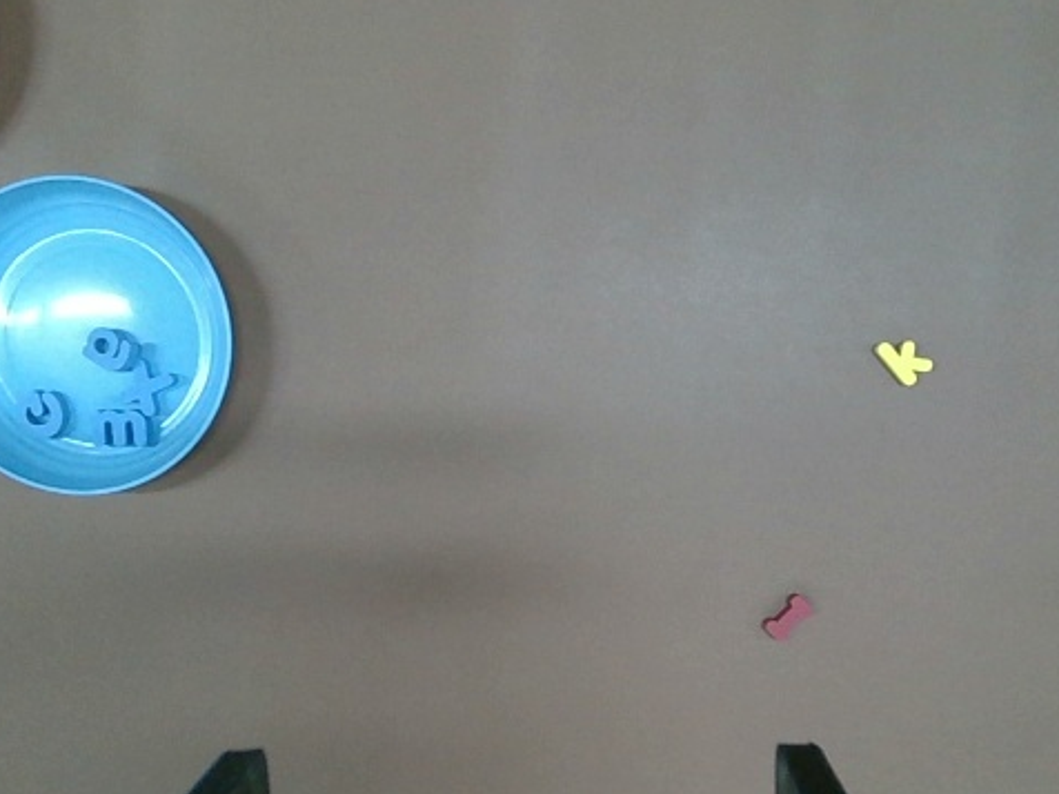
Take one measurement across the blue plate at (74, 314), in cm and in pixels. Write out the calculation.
True span ≈ 19.8 cm
Opposite edges: (73, 176), (73, 492)
Span in pixels = 492 - 176 = 316 px
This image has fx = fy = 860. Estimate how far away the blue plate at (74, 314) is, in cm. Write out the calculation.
Depth = focal length · true span / span in pixels = 860 · 19.8 / 316 = 53.9 cm
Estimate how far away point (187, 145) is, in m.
0.546
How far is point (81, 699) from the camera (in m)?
0.585
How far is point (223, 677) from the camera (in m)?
0.583
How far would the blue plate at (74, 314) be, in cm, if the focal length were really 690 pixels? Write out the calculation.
Depth = focal length · true span / span in pixels = 690 · 19.8 / 316 = 43.2 cm
